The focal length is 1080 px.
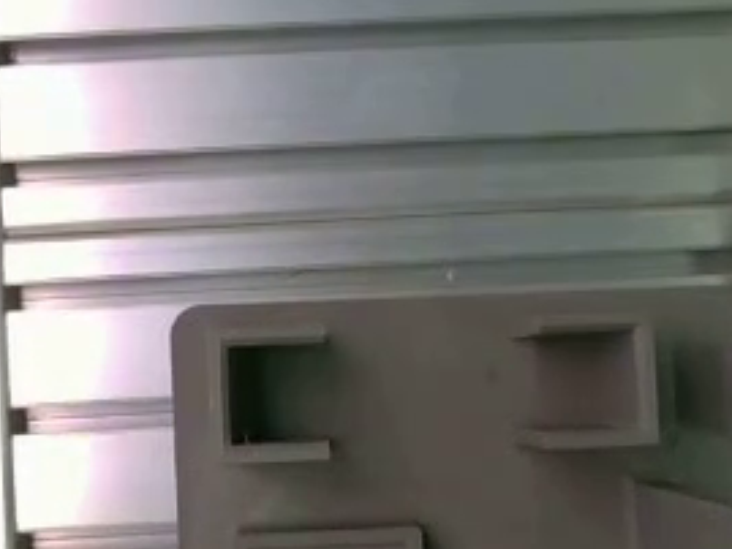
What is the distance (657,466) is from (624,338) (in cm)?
5.4

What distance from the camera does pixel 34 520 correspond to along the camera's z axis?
336 mm

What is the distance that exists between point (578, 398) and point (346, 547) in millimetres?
87

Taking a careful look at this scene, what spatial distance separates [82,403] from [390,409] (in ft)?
0.326

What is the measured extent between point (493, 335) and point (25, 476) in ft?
0.515

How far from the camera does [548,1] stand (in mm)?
366

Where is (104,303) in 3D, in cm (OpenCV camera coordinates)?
(-8.5, 0.9, 34.5)

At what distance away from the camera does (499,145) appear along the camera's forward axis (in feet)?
1.181

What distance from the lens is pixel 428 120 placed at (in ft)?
1.177

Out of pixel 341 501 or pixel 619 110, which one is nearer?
pixel 341 501

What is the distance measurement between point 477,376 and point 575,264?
0.050 meters

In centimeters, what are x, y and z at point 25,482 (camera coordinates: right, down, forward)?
(-10.9, 6.7, 33.7)

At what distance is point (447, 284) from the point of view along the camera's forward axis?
35.4cm

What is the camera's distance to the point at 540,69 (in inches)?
14.30

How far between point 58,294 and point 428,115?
135mm

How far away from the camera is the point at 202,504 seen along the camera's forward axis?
0.335 meters

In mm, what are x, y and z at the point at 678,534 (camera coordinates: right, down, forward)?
(89, 74, 305)

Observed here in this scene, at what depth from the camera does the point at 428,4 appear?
362mm

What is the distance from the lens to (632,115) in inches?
14.33
